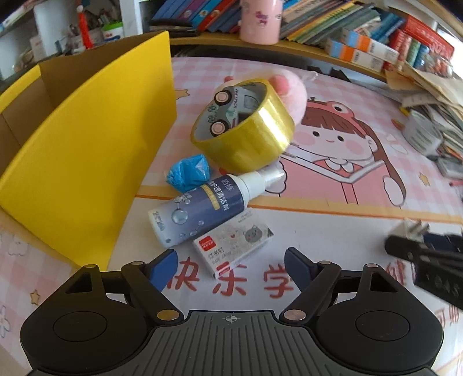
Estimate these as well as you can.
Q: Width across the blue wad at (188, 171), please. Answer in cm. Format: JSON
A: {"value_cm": 2.5}
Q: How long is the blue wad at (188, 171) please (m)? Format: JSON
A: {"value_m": 0.035}
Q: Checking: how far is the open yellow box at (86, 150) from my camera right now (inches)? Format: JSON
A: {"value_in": 4.3}
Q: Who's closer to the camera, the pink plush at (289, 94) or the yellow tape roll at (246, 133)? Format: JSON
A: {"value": "yellow tape roll"}
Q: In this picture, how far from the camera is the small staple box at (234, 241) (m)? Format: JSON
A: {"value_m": 0.155}
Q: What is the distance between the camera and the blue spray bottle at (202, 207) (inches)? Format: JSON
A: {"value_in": 6.0}
